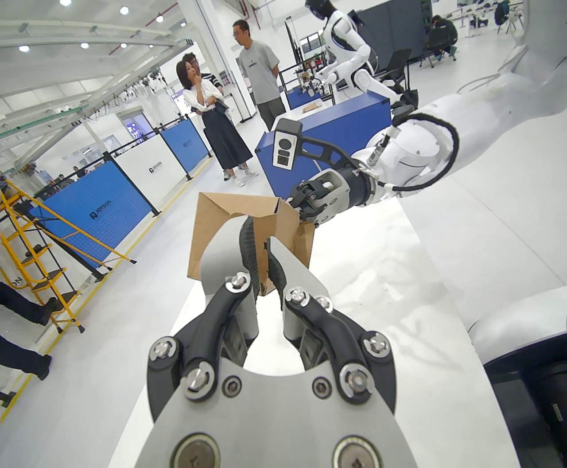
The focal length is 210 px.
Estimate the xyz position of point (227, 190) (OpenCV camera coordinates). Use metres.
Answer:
(-0.707, -0.725, 3.132)

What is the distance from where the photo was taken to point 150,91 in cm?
498.1

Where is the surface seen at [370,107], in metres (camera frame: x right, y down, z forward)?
(0.397, -0.553, 0.863)

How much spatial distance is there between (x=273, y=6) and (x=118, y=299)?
676.1cm

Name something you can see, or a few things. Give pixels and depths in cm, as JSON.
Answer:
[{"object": "carton", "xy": [218, 217], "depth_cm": 17.9}]

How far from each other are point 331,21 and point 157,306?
2804mm

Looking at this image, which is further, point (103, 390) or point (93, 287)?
point (93, 287)

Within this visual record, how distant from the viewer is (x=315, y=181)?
254 millimetres

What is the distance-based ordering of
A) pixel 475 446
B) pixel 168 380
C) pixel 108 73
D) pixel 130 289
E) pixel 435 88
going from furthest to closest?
1. pixel 108 73
2. pixel 435 88
3. pixel 130 289
4. pixel 475 446
5. pixel 168 380

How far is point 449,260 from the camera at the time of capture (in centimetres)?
107.5

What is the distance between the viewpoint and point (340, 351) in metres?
0.07

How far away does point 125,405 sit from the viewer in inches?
44.73

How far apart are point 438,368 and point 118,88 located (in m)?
6.76

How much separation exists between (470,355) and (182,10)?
6.57 metres

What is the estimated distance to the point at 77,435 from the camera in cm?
107.9

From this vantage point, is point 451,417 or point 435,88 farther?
point 435,88

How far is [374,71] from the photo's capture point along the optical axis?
6.321 feet

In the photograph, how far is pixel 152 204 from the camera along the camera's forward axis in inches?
139.10
